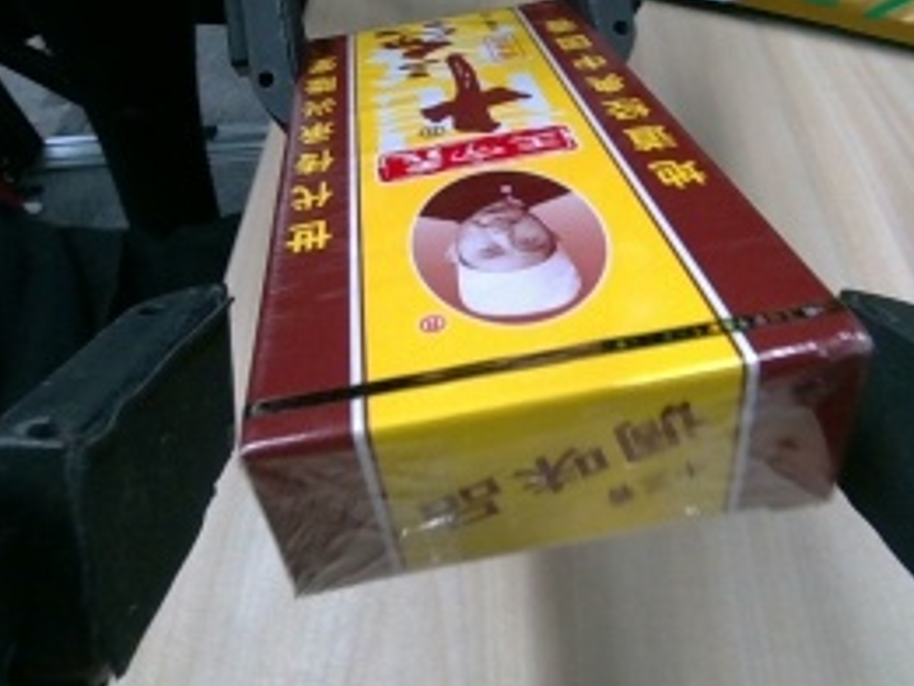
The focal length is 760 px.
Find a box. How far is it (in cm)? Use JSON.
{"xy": [558, 369], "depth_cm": 8.0}
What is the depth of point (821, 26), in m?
0.288
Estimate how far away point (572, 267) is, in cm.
9.3
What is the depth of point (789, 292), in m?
0.075
